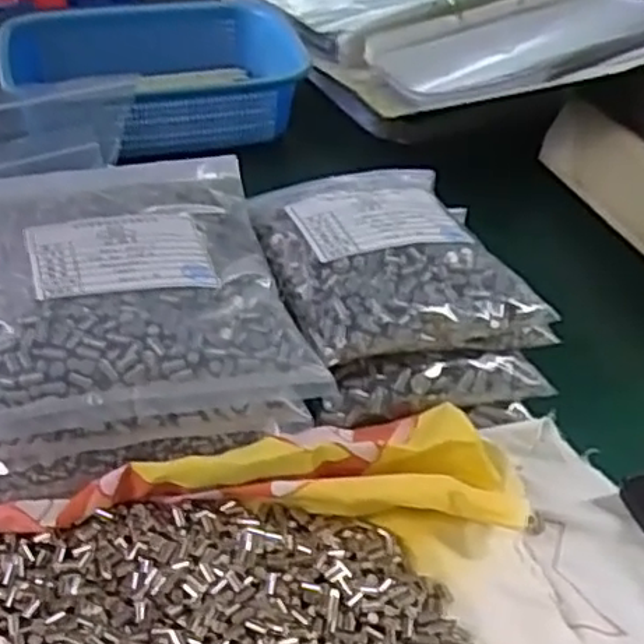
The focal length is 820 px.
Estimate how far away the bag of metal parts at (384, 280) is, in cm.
50.5
